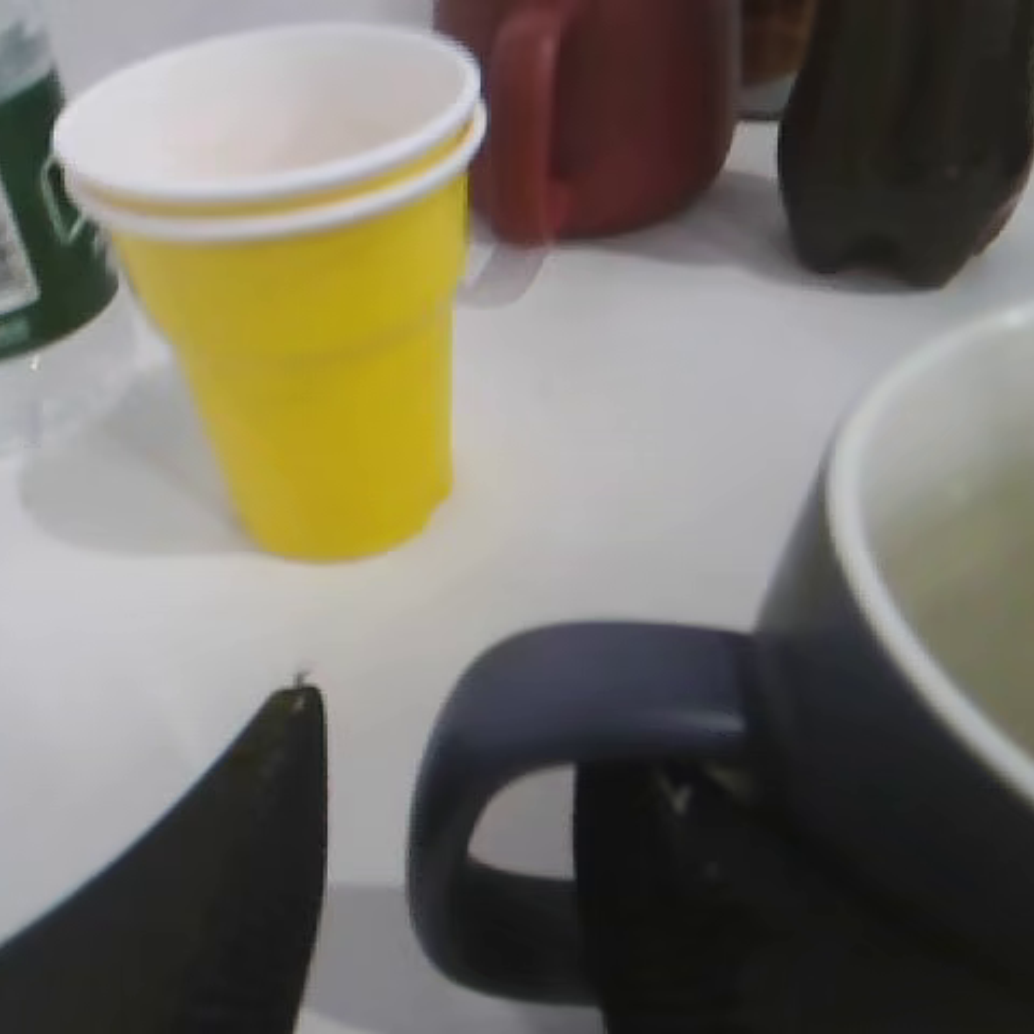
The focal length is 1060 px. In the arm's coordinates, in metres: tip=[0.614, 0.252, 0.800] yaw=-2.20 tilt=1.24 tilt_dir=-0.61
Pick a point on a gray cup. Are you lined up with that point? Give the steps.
Gray cup: at (940, 714)
Spot straight below the gripper: (463, 971)
Gap right in the picture ~ 0.038 m
Gap up in the picture ~ -0.021 m (measured parallel to the ground, though from here the point appears above the landing spot)
Picture right, in the arm's axes = (cos(yaw), sin(yaw)) = (cos(-2.20), sin(-2.20)) = (-0.589, -0.808)
Picture up, in the arm's axes = (-sin(yaw), cos(yaw)) = (0.808, -0.589)
Move = gap right * picture right + gap up * picture up = 0.038 * (-0.589, -0.808) + (-0.021) * (0.808, -0.589) = (-0.039, -0.018) m
Goal = tip + move = (0.614, 0.252) + (-0.039, -0.018) = (0.575, 0.234) m
Distance to move = sqrt((-0.039)**2 + (-0.018)**2) = 0.043 m
Lined up (within 0.02 m)? 0.043 >= 0.02, so no
